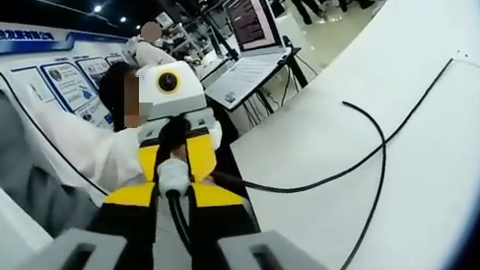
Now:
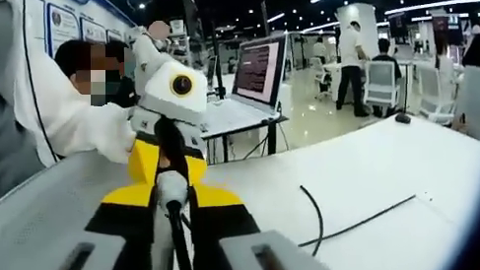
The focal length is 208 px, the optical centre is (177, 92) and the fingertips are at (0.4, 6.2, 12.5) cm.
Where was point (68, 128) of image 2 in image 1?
[110, 165]
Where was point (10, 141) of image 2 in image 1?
[65, 205]
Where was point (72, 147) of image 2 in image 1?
[120, 180]
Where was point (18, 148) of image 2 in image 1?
[73, 208]
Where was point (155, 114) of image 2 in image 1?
[162, 120]
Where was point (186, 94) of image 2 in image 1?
[176, 87]
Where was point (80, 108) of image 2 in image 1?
[112, 143]
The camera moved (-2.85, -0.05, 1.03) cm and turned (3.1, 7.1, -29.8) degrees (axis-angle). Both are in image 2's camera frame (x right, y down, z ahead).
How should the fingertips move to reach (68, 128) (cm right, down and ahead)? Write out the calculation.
Match in image 1: (110, 165)
Lens distortion: too large to triangulate
Depth by eye ≈ 30.4 cm
Right of the camera ≈ -17.8 cm
Down from the camera ≈ 5.9 cm
From the fingertips = (right, down, depth) - fingertips = (-17.8, 5.9, 30.4) - (0.4, 6.2, 12.5) = (-18.2, -0.3, 17.9) cm
Between the fingers? no
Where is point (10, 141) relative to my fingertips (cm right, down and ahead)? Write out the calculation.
Match in image 1: (65, 205)
Lens distortion: too large to triangulate
Depth by eye ≈ 19.1 cm
Right of the camera ≈ -20.7 cm
Down from the camera ≈ 6.1 cm
From the fingertips = (right, down, depth) - fingertips = (-20.7, 6.1, 19.1) - (0.4, 6.2, 12.5) = (-21.1, -0.1, 6.6) cm
Between the fingers? no
